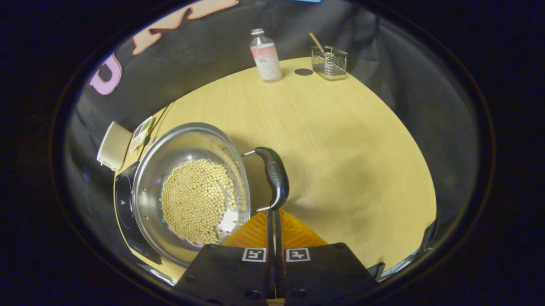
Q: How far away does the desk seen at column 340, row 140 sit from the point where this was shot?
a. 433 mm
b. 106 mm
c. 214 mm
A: c
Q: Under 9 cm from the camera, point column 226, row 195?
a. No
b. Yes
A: a
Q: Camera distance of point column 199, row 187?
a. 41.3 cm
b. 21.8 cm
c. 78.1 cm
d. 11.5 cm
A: b
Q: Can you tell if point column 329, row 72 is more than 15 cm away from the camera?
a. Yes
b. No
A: a
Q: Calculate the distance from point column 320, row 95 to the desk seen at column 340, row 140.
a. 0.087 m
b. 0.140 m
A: b
